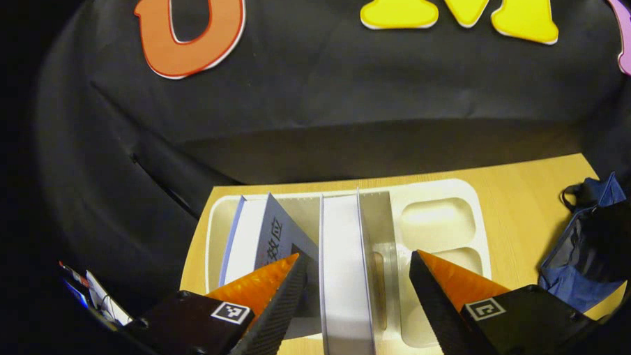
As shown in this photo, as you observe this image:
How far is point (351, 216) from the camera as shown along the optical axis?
0.183 meters

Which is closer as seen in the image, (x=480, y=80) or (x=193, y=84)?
(x=480, y=80)

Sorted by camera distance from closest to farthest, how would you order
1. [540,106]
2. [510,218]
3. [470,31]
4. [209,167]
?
[470,31], [540,106], [510,218], [209,167]

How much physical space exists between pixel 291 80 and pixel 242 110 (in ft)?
0.362

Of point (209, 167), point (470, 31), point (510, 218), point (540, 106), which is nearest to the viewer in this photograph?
point (470, 31)

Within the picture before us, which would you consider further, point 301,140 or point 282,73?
point 301,140

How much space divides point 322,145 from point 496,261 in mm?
438

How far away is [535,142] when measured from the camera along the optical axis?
29.7 cm

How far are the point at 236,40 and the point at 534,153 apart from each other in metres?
0.666

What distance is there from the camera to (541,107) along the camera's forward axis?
230 mm

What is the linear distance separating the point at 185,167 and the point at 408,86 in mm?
562

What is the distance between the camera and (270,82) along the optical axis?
0.995ft

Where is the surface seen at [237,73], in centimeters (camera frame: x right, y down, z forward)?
(-13.2, -17.7, 29.4)

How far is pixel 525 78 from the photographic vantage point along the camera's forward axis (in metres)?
0.200

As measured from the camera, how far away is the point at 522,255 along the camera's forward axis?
274 mm

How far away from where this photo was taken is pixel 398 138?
357 millimetres

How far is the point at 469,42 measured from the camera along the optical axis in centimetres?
19.1

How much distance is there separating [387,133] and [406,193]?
0.527ft

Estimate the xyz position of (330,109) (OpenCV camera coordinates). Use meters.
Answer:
(0.020, -0.121, 0.329)

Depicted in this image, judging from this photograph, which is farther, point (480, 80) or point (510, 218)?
point (510, 218)

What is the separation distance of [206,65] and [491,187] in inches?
25.66

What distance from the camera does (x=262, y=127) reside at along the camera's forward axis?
0.378 metres

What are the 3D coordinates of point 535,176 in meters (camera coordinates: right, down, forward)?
(0.574, 0.011, 0.366)
